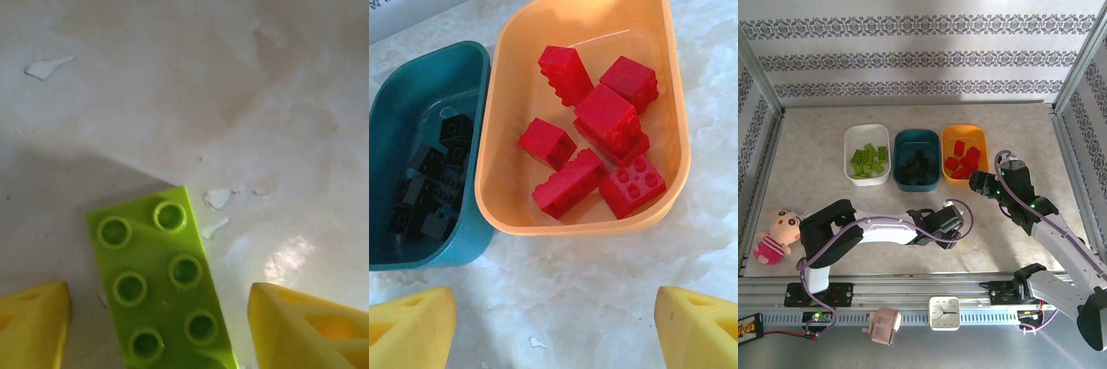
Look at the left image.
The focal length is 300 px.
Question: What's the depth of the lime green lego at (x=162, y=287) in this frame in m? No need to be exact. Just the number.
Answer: 0.08

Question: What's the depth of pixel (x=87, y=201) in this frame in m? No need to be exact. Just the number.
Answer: 0.10

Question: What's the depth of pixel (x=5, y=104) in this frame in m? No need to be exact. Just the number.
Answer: 0.09

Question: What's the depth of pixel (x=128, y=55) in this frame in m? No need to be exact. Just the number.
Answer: 0.10

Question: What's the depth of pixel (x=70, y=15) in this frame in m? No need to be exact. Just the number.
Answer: 0.10

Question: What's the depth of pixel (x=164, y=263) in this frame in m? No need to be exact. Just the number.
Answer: 0.08

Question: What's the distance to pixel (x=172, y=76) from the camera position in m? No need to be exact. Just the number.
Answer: 0.10

